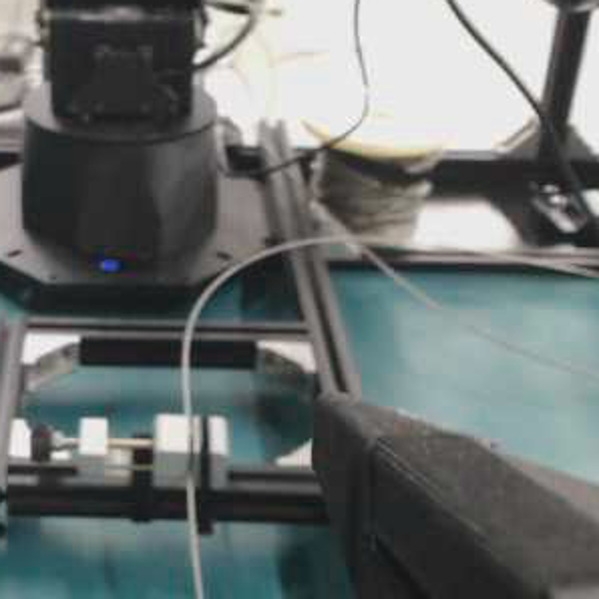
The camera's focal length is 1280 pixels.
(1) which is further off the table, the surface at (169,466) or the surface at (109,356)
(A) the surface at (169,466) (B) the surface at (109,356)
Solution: (A) the surface at (169,466)
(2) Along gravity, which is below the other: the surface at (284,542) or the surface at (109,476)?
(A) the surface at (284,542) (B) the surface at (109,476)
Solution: (A) the surface at (284,542)
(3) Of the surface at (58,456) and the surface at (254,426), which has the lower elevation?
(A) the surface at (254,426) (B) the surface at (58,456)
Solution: (A) the surface at (254,426)
